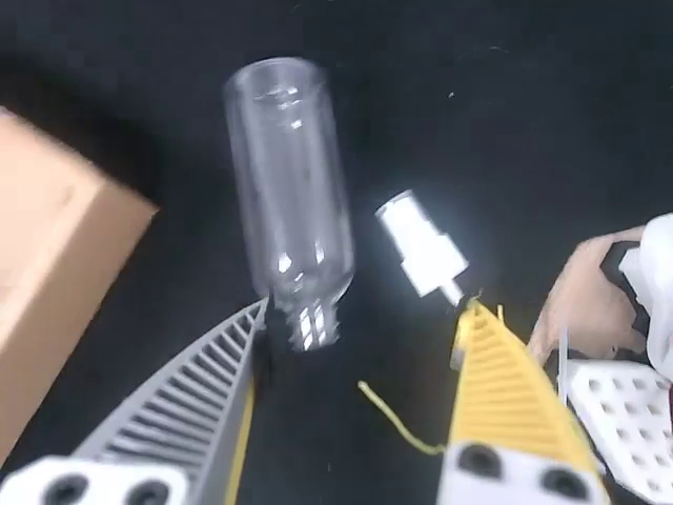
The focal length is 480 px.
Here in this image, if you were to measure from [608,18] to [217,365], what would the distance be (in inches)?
10.15

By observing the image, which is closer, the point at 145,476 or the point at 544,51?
the point at 145,476

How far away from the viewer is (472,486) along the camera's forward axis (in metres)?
0.074

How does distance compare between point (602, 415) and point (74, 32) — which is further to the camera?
point (74, 32)

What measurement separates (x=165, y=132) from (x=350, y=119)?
9.7 centimetres

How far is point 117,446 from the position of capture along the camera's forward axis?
0.082 metres

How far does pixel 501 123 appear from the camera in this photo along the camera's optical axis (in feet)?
0.779

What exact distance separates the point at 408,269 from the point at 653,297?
3.88 inches

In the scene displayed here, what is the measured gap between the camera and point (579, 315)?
22.1cm

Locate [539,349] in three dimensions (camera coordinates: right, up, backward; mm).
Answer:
(98, -47, -220)

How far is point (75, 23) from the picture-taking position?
0.883ft

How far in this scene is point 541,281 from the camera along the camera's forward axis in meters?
0.222

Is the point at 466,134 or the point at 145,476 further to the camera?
the point at 466,134

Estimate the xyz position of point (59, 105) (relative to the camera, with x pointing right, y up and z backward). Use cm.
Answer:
(-14.4, 7.7, -26.1)

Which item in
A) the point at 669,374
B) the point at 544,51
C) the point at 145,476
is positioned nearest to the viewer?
the point at 145,476

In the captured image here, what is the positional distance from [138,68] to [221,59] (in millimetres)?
46

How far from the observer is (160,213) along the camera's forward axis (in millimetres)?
243

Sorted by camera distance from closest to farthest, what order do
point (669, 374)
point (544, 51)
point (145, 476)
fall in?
point (145, 476)
point (669, 374)
point (544, 51)

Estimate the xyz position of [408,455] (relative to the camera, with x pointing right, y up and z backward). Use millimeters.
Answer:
(37, -92, -213)

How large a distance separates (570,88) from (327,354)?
0.176 meters

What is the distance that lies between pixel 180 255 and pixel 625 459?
210 mm

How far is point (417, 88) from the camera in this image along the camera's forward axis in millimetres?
245

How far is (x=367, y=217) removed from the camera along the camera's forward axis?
234 millimetres
